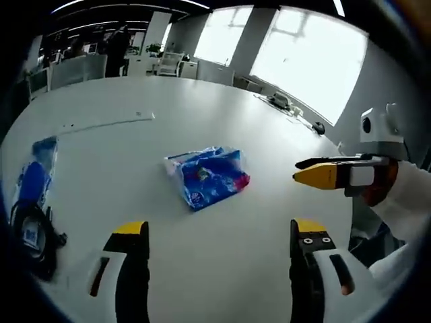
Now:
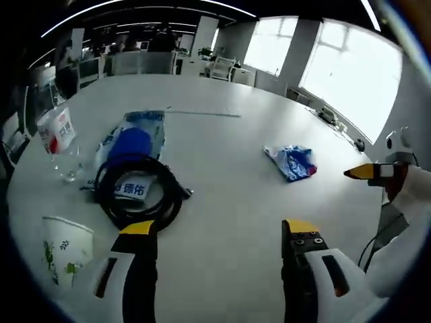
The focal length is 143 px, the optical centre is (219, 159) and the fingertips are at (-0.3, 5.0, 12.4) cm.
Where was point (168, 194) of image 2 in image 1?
[48, 243]
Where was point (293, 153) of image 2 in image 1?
[210, 161]
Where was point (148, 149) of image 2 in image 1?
[41, 186]
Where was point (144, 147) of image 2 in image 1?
[38, 185]
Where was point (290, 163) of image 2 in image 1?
[201, 178]
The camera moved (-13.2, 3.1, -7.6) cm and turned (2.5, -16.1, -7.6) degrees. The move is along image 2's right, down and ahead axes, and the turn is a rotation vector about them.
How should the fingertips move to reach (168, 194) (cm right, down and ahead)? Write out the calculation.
In image 1: (48, 243)
Lens distortion: too large to triangulate
Estimated depth ≈ 16.5 cm
Right of the camera ≈ -6.3 cm
Down from the camera ≈ 4.3 cm
From the fingertips = (right, down, depth) − fingertips = (-6.3, 4.3, 16.5) − (-0.3, 5.0, 12.4) = (-6.0, -0.7, 4.1) cm
Between the fingers? no
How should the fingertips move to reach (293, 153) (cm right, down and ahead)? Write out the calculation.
In image 1: (210, 161)
Lens distortion: too large to triangulate
Estimated depth ≈ 30.4 cm
Right of the camera ≈ 17.5 cm
Down from the camera ≈ -1.6 cm
From the fingertips = (right, down, depth) − fingertips = (17.5, -1.6, 30.4) − (-0.3, 5.0, 12.4) = (17.8, -6.6, 18.0) cm
Between the fingers? no
